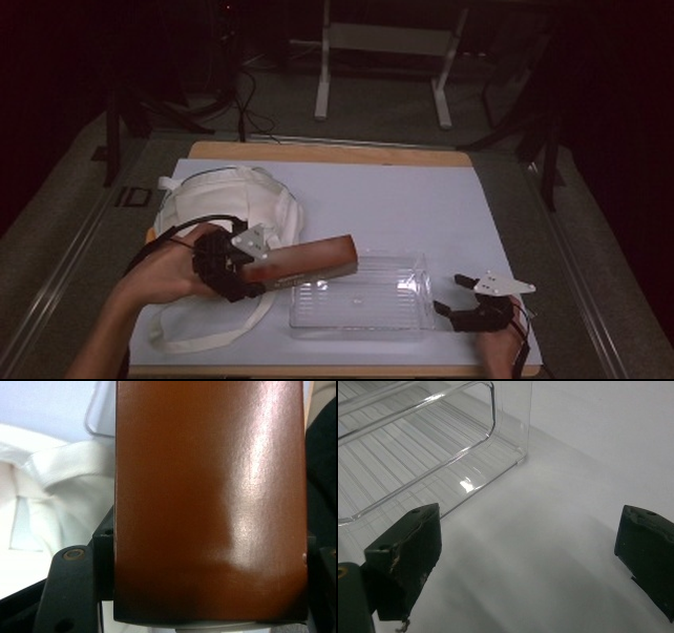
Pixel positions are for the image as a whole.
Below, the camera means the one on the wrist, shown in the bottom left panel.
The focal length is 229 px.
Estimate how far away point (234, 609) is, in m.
0.069
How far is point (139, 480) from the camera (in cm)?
7.2
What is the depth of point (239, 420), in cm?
7.1
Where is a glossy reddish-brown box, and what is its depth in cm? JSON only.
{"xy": [209, 501], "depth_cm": 7.0}
